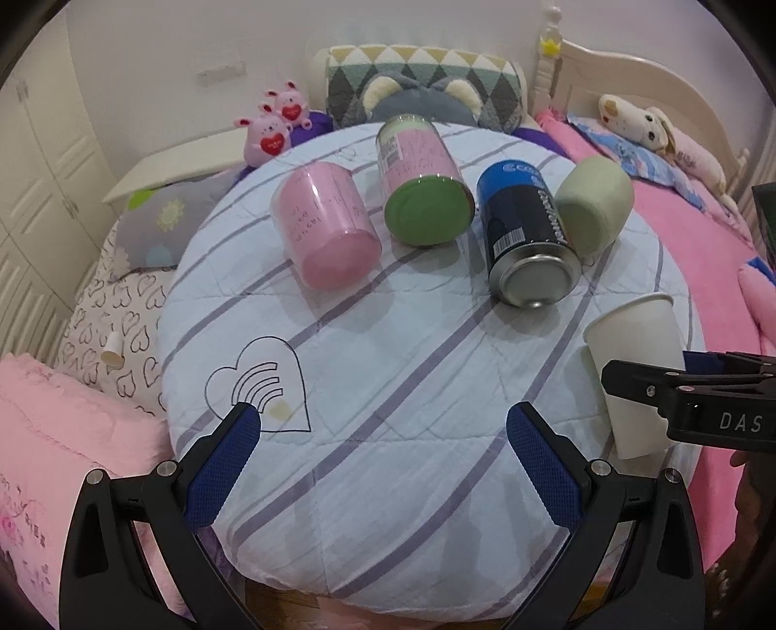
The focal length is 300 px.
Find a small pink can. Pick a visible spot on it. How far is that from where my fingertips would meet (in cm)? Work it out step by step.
Where the fingertips would meet: pixel (380, 396), depth ≈ 13.1 cm
Small pink can: pixel (321, 219), depth ≈ 16.5 cm
Ahead = object depth - fingertip depth = 16.5 - 13.1 = 3.4 cm
Right of the fingertips ≈ -3.4 cm
Down from the fingertips ≈ -9.2 cm
Straight-line distance = √(ahead² + right² + down²) = √(3.4² + (-3.4)² + (-9.2)²) = 10.4 cm
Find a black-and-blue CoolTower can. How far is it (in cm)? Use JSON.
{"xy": [534, 267], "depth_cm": 15.9}
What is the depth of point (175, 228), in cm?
75.3
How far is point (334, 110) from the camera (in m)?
0.803
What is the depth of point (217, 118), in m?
0.976
